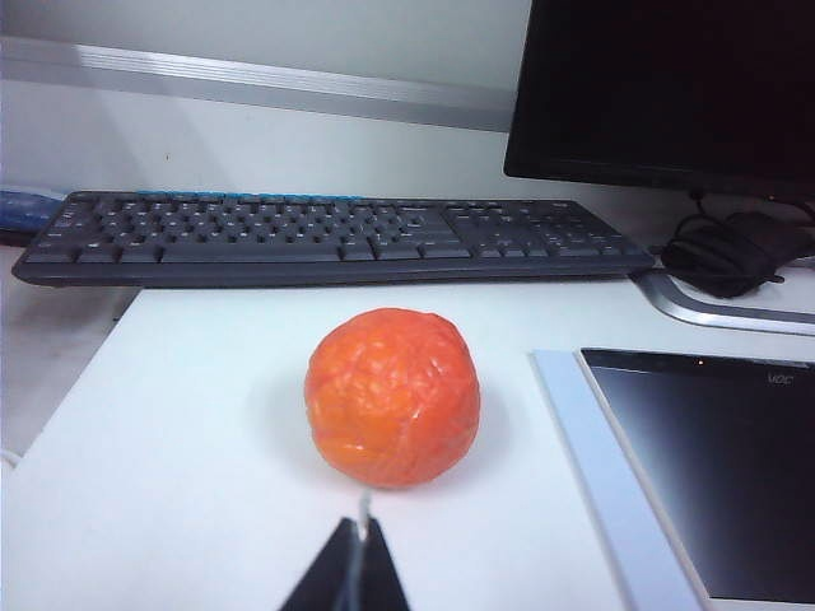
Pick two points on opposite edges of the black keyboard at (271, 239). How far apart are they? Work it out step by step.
True span ≈ 43.6 cm
Edge pixels: (32, 239), (630, 239)
Apparent span = 630 - 32 = 598 px
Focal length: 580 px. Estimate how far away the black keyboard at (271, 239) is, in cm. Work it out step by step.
Distance from the camera = focal length × true span / apparent span = 580 × 43.6 / 598 = 42.3 cm
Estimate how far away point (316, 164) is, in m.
0.578
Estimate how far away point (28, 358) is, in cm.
38.4
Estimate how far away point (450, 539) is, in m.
0.230
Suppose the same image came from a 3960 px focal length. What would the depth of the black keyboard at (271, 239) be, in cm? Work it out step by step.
Distance from the camera = focal length × true span / apparent span = 3960 × 43.6 / 598 = 288.7 cm
